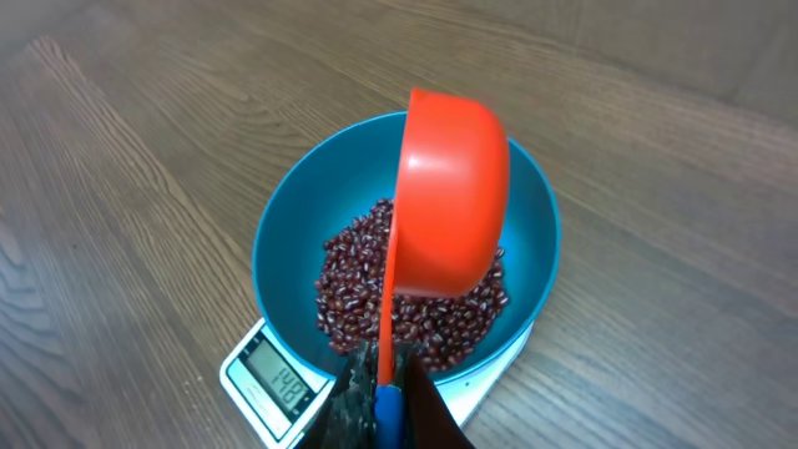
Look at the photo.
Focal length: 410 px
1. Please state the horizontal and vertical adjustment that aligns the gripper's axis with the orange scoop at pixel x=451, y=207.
right by 13 mm / up by 36 mm
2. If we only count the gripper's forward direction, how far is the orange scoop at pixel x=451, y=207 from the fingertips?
about 12 mm
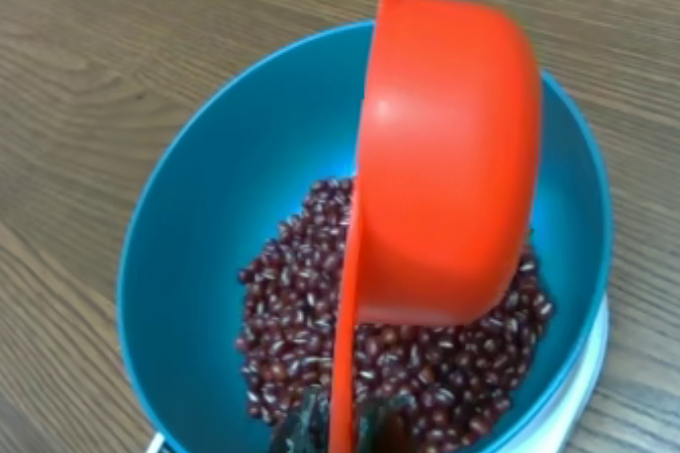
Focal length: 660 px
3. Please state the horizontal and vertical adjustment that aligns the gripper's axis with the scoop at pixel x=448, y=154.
right by 12 mm / up by 40 mm
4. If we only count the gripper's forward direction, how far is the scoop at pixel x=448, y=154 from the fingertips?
about 12 mm
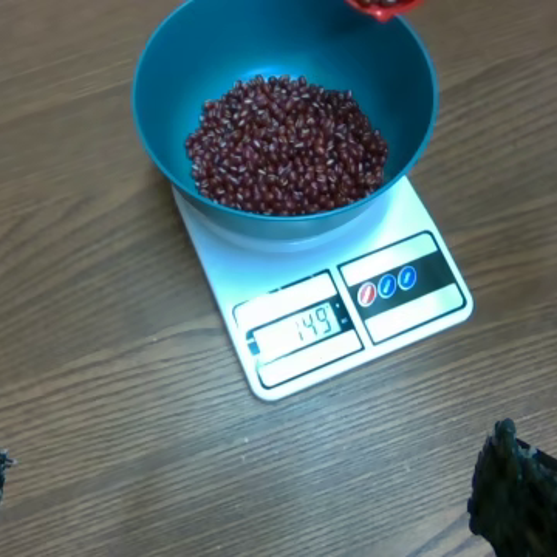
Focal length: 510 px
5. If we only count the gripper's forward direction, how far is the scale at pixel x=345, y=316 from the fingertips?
about 204 mm
